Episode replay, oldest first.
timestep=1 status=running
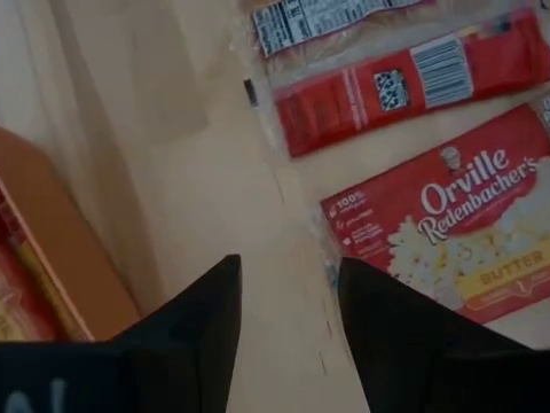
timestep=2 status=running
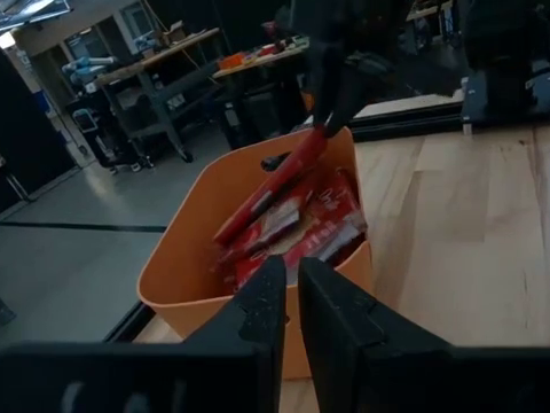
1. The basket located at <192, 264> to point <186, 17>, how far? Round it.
4.19 m
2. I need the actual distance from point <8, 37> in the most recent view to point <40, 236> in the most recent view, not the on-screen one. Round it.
Around 2.76 m.
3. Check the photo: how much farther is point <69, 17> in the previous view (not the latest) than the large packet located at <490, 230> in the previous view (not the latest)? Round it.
Roughly 0.04 m farther from the camera.
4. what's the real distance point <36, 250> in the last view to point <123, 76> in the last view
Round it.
Close to 1.70 m.
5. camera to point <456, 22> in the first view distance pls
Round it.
0.23 m or so.
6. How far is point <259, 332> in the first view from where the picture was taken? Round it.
Close to 0.24 m.
